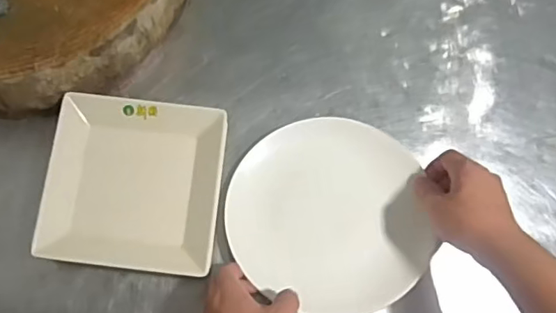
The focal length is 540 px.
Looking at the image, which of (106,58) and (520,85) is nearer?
(106,58)

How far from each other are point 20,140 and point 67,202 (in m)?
0.124

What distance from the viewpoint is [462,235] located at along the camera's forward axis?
1.693 ft

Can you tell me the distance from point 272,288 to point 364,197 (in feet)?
0.482

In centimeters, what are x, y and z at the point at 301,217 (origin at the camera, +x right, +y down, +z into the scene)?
(2.6, 7.0, 62.4)

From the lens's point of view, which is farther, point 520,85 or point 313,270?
point 520,85

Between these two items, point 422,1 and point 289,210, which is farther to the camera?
point 422,1

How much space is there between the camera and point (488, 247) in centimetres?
49.8

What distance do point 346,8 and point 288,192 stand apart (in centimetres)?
26.4

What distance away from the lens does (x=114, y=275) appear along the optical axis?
1.933ft

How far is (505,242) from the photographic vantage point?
48.7cm

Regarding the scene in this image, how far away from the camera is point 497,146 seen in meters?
0.691

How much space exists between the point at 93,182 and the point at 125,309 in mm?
146

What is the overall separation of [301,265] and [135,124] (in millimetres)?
244

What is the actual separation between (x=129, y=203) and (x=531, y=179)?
0.476 m

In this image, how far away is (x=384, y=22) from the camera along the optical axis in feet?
2.371

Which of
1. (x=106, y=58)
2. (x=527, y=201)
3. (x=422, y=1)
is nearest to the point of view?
(x=106, y=58)

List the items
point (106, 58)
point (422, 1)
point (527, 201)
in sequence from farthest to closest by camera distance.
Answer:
point (422, 1)
point (527, 201)
point (106, 58)

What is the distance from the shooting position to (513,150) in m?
0.692

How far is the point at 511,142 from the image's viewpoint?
696 millimetres

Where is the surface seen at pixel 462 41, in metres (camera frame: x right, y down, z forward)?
(0.235, -0.147, 0.728)

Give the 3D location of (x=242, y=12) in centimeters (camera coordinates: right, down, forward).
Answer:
(-4.8, -19.1, 72.1)

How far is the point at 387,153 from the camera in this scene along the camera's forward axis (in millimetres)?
641
